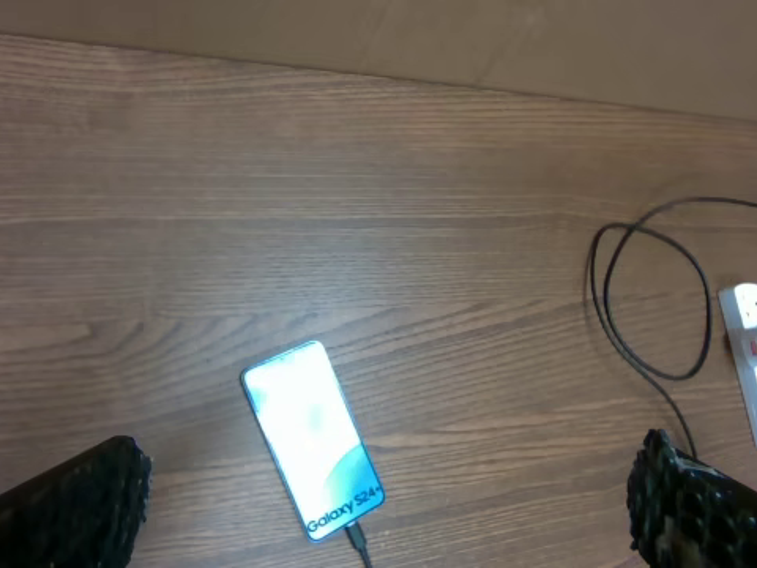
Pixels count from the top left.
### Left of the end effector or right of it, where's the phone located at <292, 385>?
left

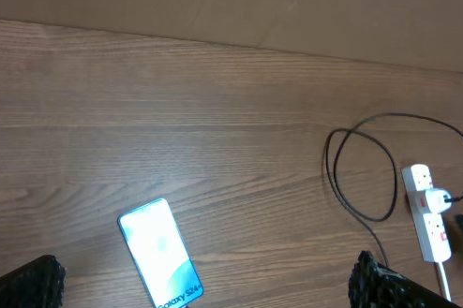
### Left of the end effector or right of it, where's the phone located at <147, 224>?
left

